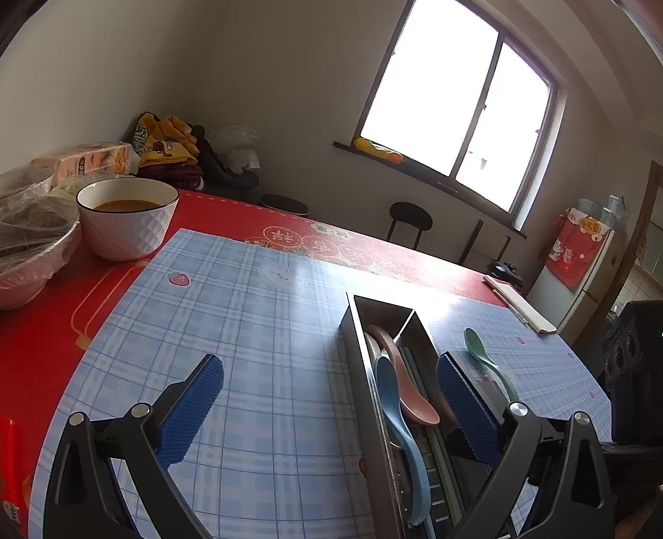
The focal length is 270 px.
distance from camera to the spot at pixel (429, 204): 1.388 m.
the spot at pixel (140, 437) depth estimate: 0.047 m.
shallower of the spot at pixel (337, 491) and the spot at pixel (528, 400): The spot at pixel (337, 491).
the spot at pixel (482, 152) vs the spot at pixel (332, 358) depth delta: 1.169 m.
